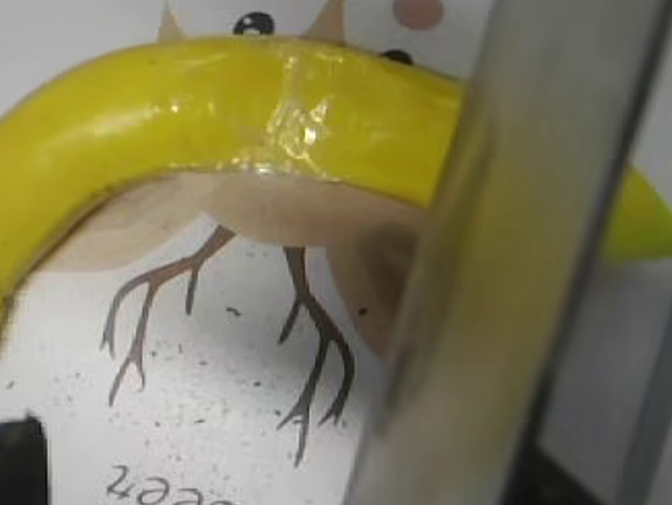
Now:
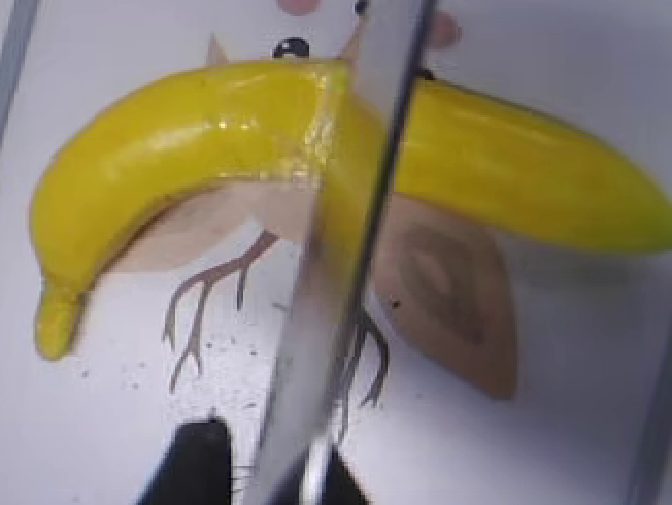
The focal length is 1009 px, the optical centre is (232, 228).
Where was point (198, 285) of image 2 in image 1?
[143, 287]
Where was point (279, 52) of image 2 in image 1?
[240, 28]
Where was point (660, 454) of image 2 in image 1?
[645, 480]
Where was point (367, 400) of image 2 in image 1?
[328, 417]
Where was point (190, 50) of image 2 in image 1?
[135, 26]
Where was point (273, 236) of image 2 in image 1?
[229, 232]
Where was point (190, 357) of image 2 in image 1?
[132, 367]
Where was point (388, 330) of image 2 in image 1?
[354, 340]
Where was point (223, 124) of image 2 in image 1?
[175, 108]
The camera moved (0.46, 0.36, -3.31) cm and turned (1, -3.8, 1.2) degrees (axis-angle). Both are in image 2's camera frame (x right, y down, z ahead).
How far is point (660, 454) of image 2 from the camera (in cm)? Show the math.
In image 1: (645, 480)
Lens distortion: small
Corrected for the turn = (645, 480) rotated by (-1, 3.8, -1.2) degrees = (733, 497)
Disparity in x = 733 − 660 = 73 px
Pixels from centre = 733 − 232 = 501 px
Depth = (focal length × move right − pixels from centre × move ahead) / disparity = (1009 × 0.46 − 501 × (-3.31)) / 73 = (464.14 − (-1658.31)) / 73 = 2122.45 / 73 = 29.1 cm
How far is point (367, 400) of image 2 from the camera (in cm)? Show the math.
In image 1: (328, 417)
Lens distortion: small
Corrected for the turn = (328, 417) rotated by (-1, 3.8, -1.2) degrees = (401, 434)
Disparity in x = 401 − 367 = 34 px
Pixels from centre = 401 − 232 = 169 px
Depth = (focal length × move right − pixels from centre × move ahead) / disparity = (1009 × 0.46 − 169 × (-3.31)) / 34 = (464.14 − (-559.39)) / 34 = 1023.53 / 34 = 30.1 cm
